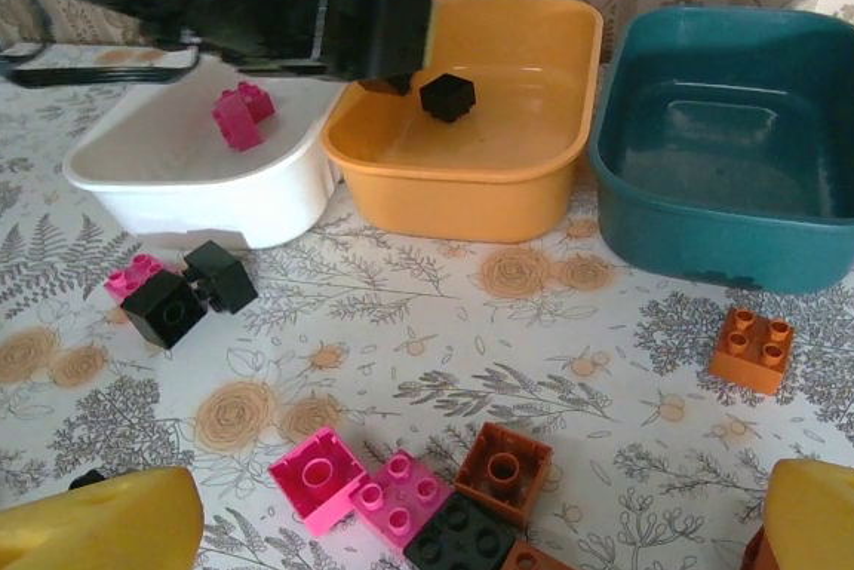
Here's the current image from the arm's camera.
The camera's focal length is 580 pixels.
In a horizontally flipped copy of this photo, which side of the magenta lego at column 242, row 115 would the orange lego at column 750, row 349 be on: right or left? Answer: left
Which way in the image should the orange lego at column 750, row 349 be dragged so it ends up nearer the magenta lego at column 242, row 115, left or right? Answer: left
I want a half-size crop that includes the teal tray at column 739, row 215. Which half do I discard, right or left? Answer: left
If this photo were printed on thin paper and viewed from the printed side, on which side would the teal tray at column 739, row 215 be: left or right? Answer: right
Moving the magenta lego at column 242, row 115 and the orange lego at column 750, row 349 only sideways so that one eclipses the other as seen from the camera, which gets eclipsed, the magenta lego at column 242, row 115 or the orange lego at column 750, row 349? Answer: the magenta lego
